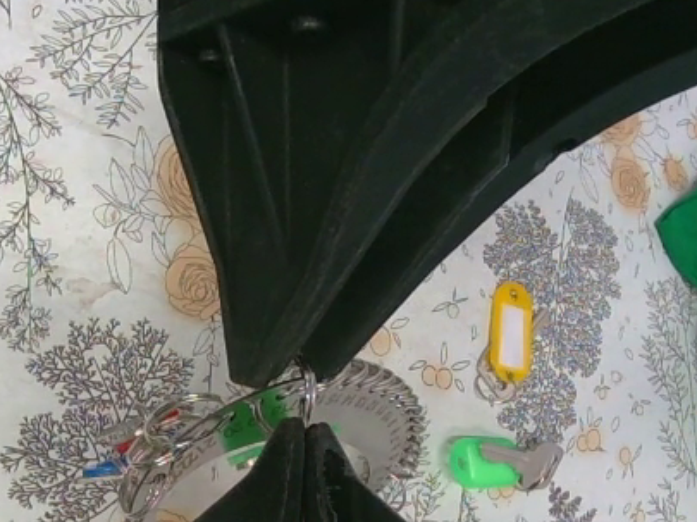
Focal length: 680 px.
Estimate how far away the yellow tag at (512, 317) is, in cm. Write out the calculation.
Actual size ≈ 4.8 cm
Endpoints: (509, 381), (514, 283)
Apparent size = √((514 − 509)² + (381 − 283)²) = 98 px
Distance from the camera = focal length × actual size ÷ apparent size = 680 × 4.8 ÷ 98 = 33.3 cm
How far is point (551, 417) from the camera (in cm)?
32.6
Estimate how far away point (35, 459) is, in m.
0.23
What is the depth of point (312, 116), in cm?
12.6
